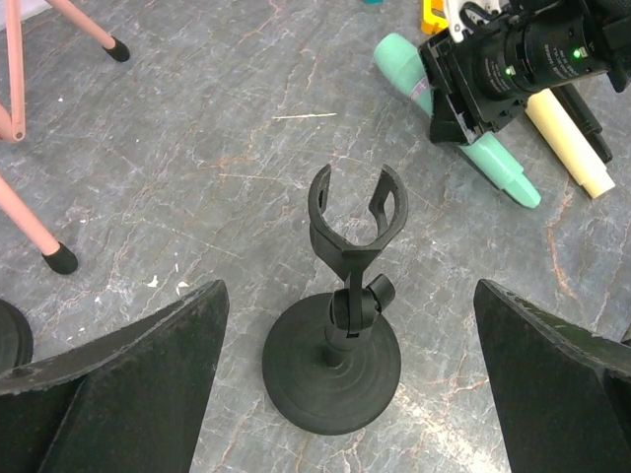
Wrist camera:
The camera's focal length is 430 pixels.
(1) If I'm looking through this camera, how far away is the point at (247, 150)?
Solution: 44.7 centimeters.
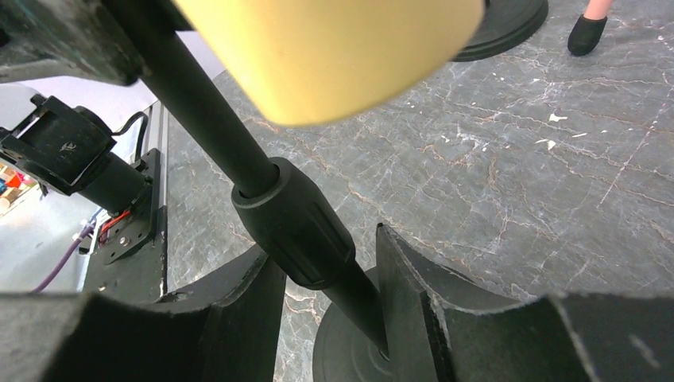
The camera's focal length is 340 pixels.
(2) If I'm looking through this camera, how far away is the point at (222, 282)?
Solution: 8.4 centimeters.
